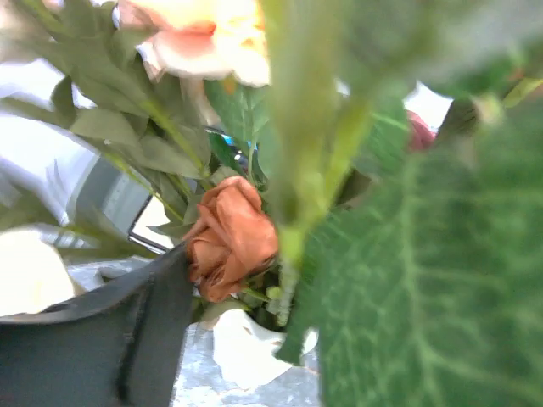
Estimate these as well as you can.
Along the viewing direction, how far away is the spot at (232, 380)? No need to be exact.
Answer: 367 millimetres
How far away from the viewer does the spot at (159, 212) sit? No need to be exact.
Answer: 429 millimetres
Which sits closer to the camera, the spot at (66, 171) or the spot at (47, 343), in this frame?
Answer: the spot at (47, 343)
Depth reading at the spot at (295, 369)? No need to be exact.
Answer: 387 millimetres
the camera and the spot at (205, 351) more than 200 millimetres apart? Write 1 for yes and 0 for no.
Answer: 1
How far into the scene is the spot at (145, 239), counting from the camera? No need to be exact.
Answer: 409 millimetres
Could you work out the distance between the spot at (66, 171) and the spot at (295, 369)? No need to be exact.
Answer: 377 millimetres
